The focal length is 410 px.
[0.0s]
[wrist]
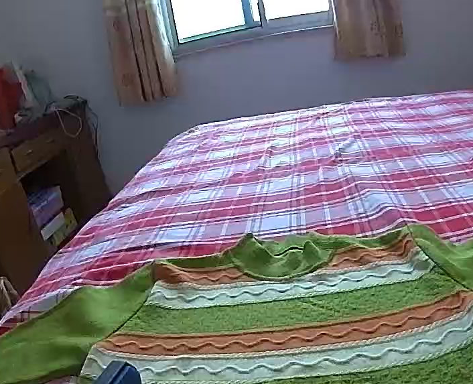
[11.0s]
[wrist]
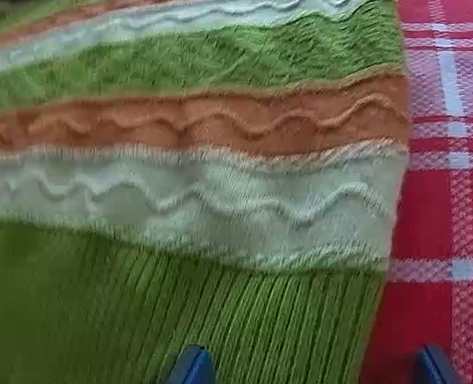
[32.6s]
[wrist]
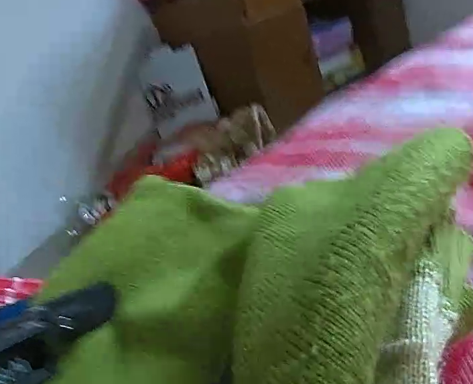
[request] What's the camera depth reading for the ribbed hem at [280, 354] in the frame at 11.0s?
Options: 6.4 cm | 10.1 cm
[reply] 10.1 cm
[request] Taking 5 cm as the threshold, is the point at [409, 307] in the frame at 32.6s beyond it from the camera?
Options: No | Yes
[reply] Yes
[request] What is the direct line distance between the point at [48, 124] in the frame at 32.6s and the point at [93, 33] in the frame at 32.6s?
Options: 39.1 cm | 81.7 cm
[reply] 39.1 cm
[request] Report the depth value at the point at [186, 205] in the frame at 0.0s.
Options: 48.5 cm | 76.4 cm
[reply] 76.4 cm
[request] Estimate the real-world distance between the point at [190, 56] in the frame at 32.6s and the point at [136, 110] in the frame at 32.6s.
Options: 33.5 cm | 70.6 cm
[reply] 33.5 cm
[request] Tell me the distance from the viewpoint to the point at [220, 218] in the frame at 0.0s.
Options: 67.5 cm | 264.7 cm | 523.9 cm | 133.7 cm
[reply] 67.5 cm
